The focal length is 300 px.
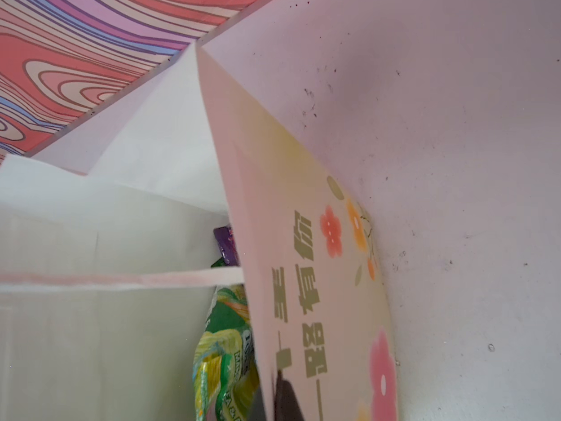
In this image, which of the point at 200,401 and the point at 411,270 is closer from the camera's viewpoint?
the point at 200,401

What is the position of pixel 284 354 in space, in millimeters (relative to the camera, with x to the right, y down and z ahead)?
(1, 43, 94)

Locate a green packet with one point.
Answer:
(224, 367)

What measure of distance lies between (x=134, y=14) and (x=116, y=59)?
8.8 cm

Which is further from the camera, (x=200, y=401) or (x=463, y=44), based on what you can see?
(x=463, y=44)

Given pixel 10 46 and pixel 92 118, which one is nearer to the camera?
pixel 10 46

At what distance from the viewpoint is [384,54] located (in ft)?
1.166

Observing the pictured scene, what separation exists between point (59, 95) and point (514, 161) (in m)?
0.682

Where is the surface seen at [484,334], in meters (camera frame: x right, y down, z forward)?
(0.177, 0.101, 0.265)

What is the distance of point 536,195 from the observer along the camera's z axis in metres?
0.273

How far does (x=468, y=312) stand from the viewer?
273mm

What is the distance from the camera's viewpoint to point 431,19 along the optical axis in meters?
0.342

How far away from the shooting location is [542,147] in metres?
0.279

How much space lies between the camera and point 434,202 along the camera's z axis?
0.302m

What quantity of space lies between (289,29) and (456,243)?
1.060 feet

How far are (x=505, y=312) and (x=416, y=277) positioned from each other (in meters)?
0.073

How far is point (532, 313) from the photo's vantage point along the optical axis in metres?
0.256

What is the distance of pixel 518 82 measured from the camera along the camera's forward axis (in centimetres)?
29.8
